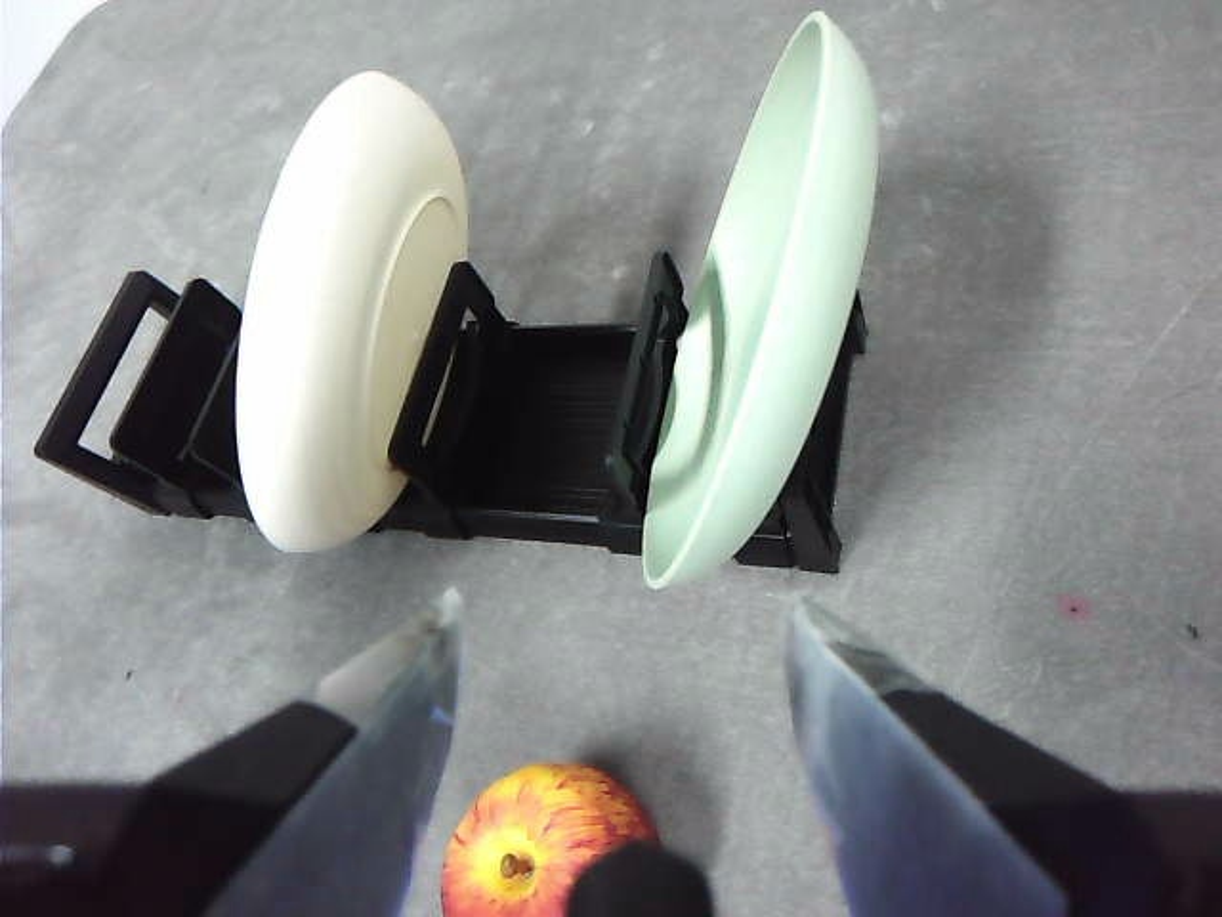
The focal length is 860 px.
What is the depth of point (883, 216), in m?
0.42
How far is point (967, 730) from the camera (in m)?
0.09
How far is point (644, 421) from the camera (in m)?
0.36
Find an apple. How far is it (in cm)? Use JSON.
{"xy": [545, 841], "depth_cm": 27.7}
